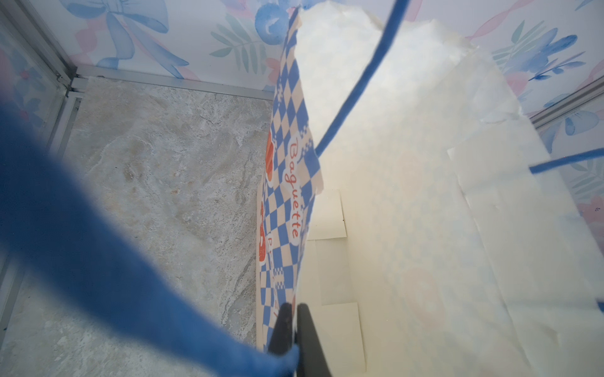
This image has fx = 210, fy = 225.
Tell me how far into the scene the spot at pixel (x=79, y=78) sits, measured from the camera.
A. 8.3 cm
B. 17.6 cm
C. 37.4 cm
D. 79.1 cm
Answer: C. 37.4 cm
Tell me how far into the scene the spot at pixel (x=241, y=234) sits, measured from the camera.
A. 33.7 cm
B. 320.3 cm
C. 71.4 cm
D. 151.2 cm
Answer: A. 33.7 cm
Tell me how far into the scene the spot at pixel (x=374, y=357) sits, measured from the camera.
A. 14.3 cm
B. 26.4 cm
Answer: B. 26.4 cm
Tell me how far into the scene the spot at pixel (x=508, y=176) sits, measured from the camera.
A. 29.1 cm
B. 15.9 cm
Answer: B. 15.9 cm
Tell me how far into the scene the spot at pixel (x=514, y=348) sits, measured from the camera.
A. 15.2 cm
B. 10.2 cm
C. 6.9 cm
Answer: A. 15.2 cm
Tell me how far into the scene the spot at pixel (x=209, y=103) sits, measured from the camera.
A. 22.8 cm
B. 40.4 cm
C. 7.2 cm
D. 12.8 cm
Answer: B. 40.4 cm
